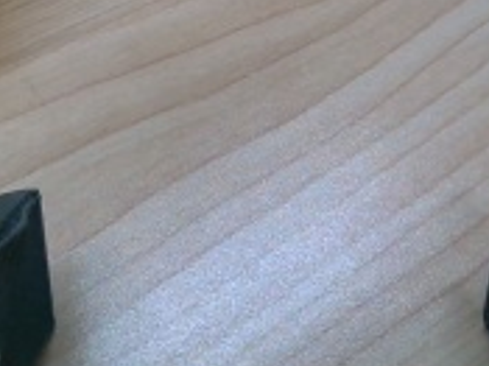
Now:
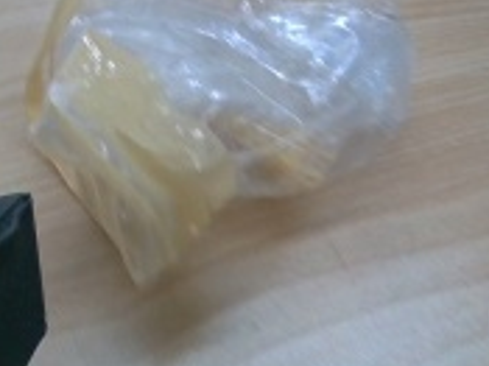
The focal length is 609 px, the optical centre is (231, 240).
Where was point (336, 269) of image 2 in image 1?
[34, 109]
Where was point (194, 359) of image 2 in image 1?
out of view
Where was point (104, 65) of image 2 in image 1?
out of view
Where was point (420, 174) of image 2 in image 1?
out of view
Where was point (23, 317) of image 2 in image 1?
on the gripper
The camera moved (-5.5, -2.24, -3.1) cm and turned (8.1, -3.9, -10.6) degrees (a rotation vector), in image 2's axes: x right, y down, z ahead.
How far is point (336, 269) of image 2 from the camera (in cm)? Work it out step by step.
Match in image 1: (34, 109)
Lens distortion: small
Without the rotation = (34, 109) rotated by (-8.1, 3.9, 10.6) degrees = (101, 169)
Disparity in x = 101 - 336 = -235 px
Pixels from centre = 101 - 231 = -130 px
Depth = (focal length · move right - pixels from centre · move ahead) / disparity = (609 · (-5.5) - (-130) · (-3.1)) / (-235) = (-3349.5 - 403) / (-235) = -3752.5 / (-235) = 16.0 cm
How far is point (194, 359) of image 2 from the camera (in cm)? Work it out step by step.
Match in image 1: out of view, so can't triangulate
Depth by eye ≈ 14.4 cm
